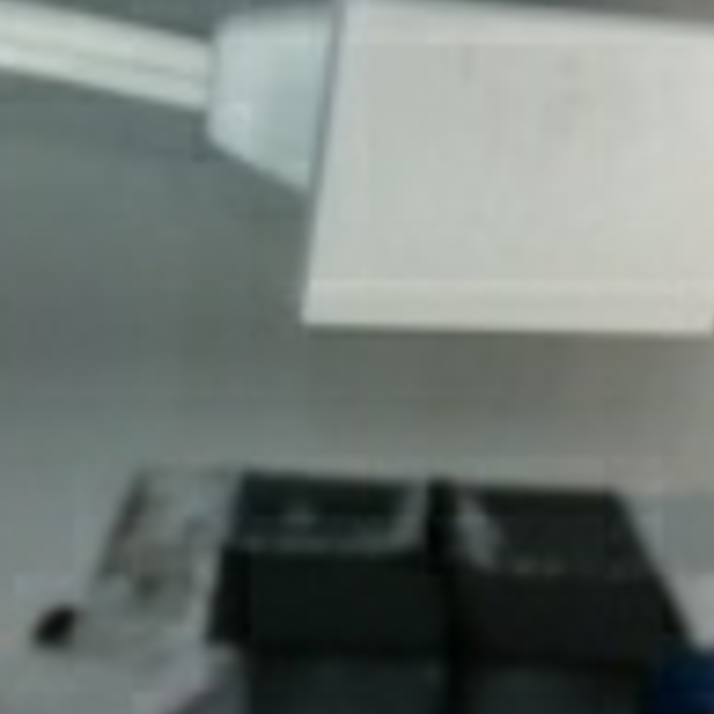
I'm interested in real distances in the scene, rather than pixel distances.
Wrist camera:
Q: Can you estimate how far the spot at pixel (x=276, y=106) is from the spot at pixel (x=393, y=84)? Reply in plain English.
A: About 0.018 m apart.
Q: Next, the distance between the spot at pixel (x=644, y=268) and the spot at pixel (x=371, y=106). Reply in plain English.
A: Looks like 0.031 m.
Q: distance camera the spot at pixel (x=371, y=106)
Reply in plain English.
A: 0.098 m or so.
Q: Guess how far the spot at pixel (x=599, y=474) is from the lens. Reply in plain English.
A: 0.148 m or so.
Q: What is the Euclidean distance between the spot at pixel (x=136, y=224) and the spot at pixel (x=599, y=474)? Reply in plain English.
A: Estimated: 0.068 m.
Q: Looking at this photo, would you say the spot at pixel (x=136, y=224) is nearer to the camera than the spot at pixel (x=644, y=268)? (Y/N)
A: N.
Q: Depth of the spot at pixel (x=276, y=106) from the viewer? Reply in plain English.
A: Around 0.111 m.
